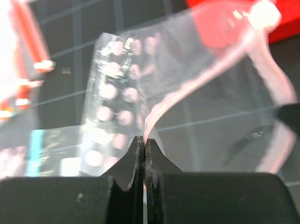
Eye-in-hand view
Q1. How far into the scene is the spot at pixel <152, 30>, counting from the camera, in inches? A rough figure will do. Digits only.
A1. 16

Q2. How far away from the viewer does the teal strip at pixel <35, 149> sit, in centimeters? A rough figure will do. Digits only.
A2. 42

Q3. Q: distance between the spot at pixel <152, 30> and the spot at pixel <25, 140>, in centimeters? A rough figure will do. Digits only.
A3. 34

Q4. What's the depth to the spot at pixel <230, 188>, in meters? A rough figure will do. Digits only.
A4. 0.03

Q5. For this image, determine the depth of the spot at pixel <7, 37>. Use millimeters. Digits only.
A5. 529

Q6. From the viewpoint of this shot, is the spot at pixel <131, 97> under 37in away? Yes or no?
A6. yes

